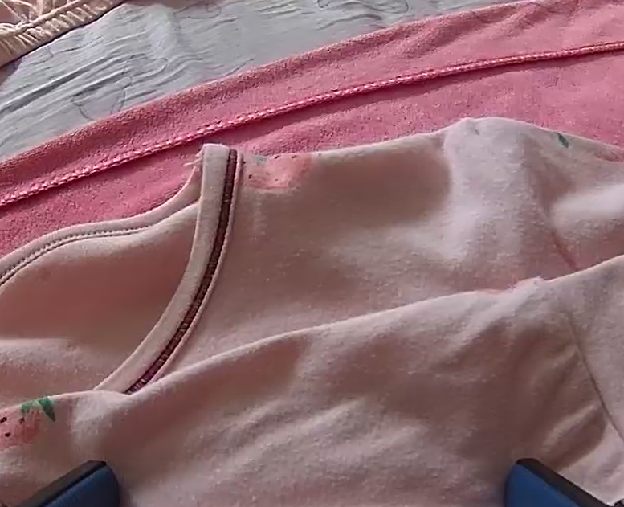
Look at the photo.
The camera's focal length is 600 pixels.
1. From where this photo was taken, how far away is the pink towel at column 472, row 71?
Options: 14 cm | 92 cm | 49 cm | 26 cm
26 cm
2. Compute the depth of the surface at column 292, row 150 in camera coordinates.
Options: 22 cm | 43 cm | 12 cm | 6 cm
22 cm
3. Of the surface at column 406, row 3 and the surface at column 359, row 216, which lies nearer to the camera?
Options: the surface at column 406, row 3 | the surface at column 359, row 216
the surface at column 359, row 216
